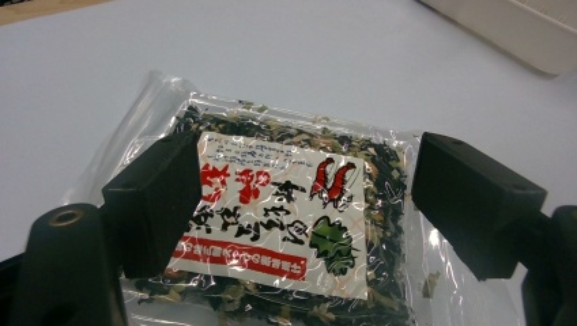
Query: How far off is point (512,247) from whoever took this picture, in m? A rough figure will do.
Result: 0.07 m
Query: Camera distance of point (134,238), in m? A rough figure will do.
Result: 0.07 m
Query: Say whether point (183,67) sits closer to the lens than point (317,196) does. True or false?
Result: false
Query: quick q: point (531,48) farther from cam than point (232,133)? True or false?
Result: true
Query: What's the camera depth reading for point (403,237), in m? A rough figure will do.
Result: 0.19 m
